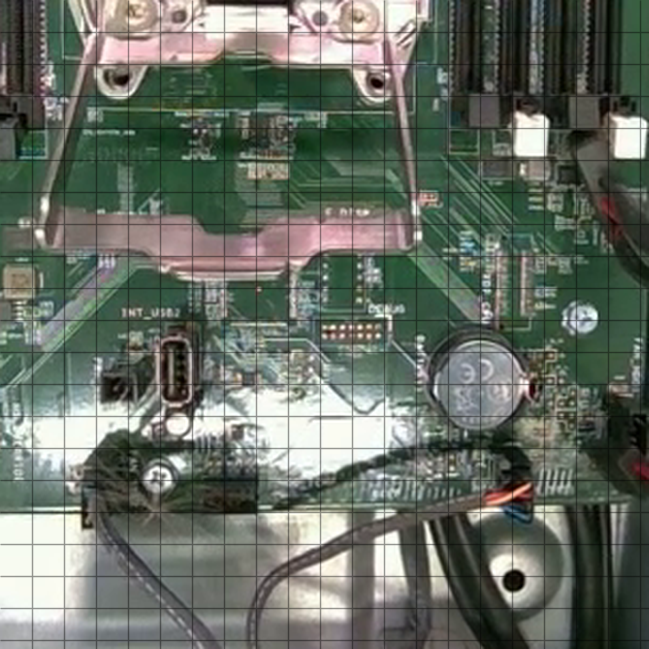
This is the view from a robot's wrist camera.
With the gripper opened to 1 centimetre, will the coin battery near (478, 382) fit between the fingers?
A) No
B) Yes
A
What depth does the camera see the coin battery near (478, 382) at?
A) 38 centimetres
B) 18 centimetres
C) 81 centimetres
B
